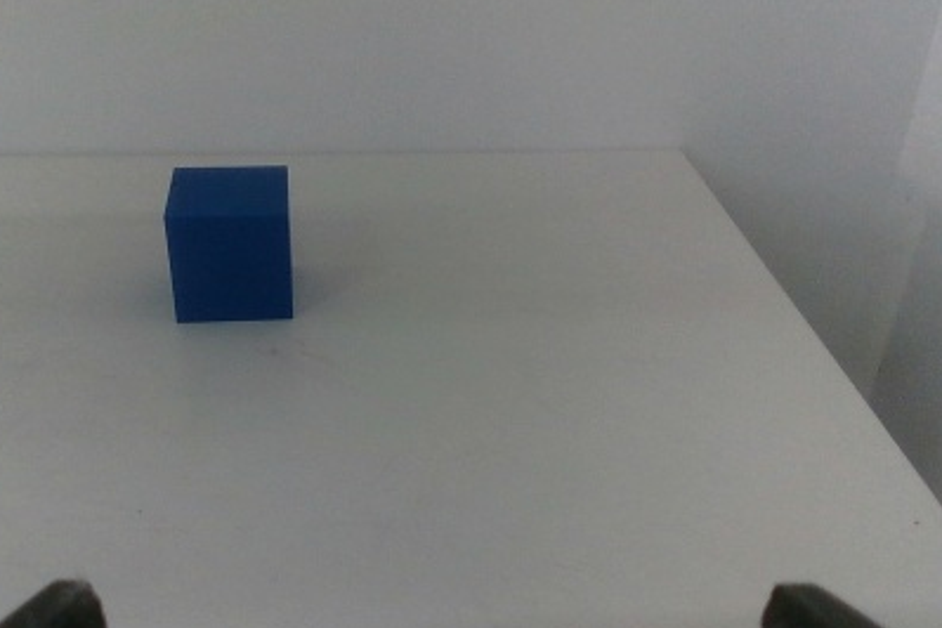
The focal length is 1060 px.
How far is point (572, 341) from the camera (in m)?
0.460
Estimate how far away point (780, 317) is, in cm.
47.7
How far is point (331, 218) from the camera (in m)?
0.567
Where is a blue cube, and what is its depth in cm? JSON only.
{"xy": [232, 244], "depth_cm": 44.9}
